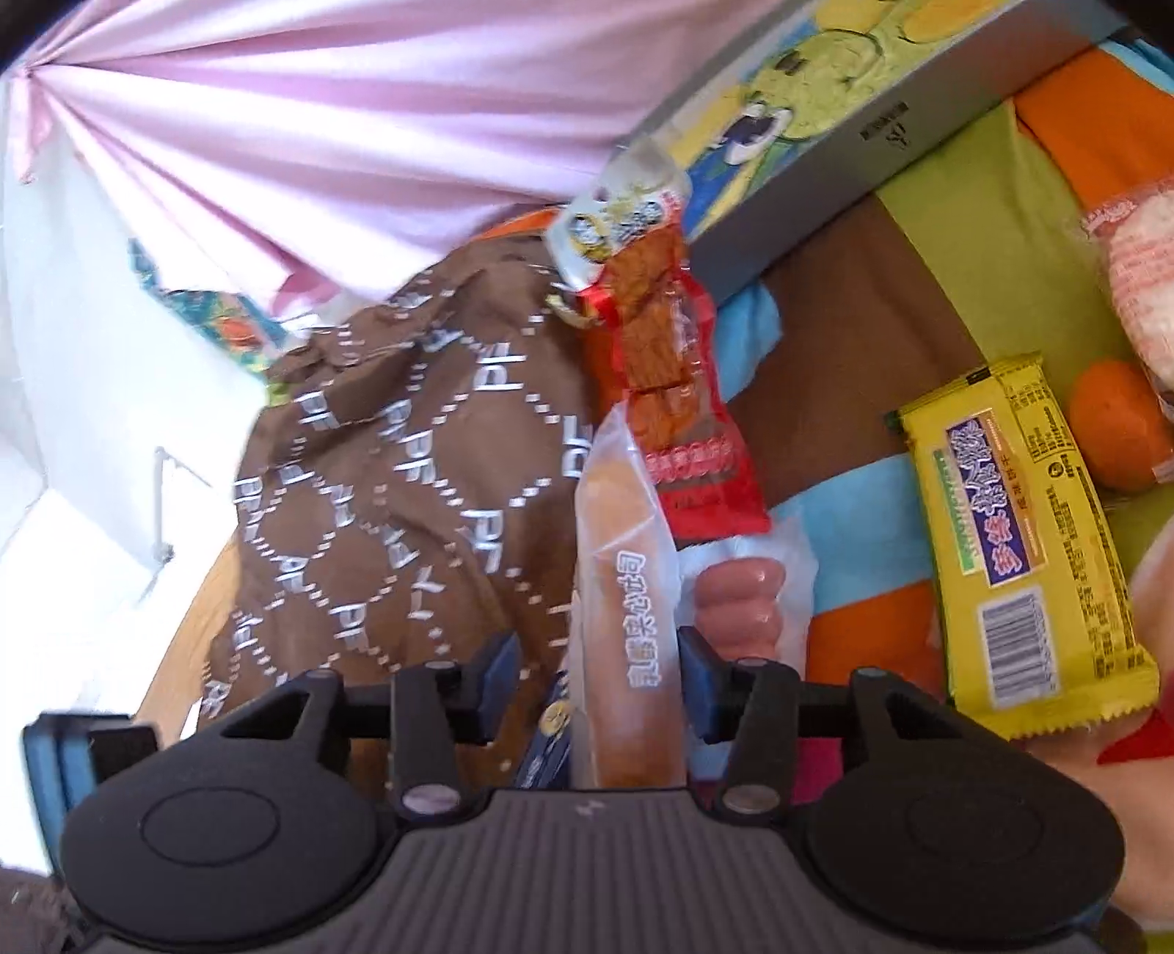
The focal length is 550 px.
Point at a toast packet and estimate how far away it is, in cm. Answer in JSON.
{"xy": [624, 588], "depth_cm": 13.3}
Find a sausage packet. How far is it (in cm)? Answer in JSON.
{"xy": [742, 602], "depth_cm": 16.3}
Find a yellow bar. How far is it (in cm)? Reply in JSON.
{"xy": [1028, 544], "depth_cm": 10.1}
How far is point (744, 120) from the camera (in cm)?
28.9
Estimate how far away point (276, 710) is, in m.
0.07
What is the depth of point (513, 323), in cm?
29.7
